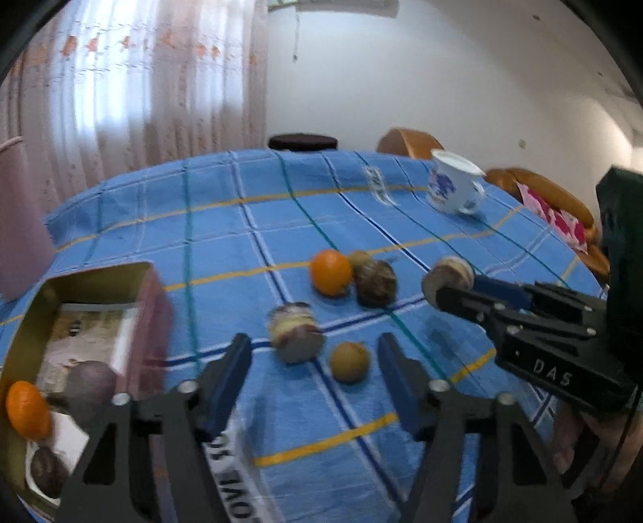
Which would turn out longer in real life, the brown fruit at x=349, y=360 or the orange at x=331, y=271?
the orange
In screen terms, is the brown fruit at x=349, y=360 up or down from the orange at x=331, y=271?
down
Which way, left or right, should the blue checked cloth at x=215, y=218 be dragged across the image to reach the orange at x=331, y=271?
right
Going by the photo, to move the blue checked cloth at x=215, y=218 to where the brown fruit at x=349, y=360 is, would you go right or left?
right
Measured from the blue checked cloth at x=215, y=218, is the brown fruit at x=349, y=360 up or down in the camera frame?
down
